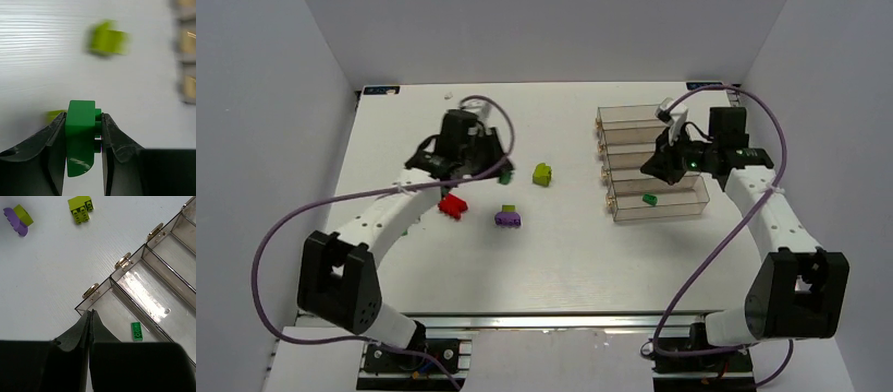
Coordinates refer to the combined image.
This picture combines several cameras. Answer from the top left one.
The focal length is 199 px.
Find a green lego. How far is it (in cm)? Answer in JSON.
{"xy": [81, 136], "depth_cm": 12.6}
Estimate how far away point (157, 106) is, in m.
0.378
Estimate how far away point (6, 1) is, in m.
0.252
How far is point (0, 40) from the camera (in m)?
0.254
